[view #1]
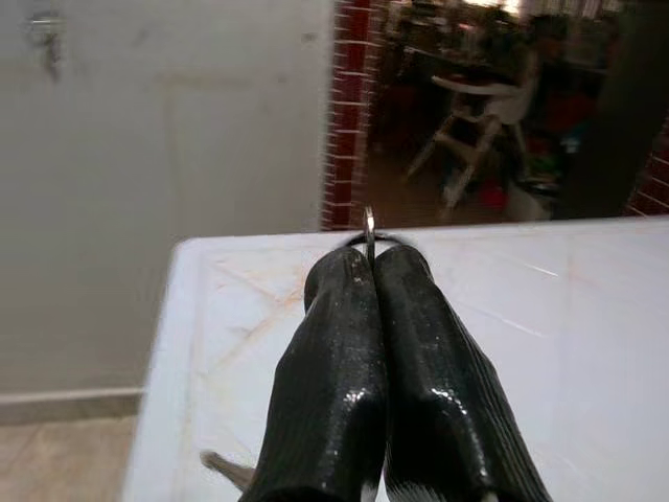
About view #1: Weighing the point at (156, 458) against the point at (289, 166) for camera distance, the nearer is the point at (156, 458).
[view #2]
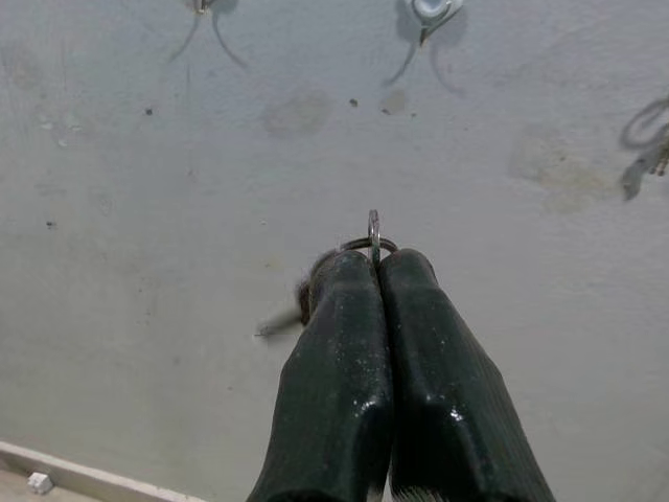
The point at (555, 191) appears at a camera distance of 41.0 cm.
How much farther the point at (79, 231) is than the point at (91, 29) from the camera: 12.4 cm.
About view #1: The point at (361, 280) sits 7.8 cm from the camera.
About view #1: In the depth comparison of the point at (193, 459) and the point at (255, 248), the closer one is the point at (193, 459).
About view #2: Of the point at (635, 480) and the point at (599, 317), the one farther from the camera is the point at (635, 480).
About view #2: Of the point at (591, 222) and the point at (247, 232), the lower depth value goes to the point at (591, 222).
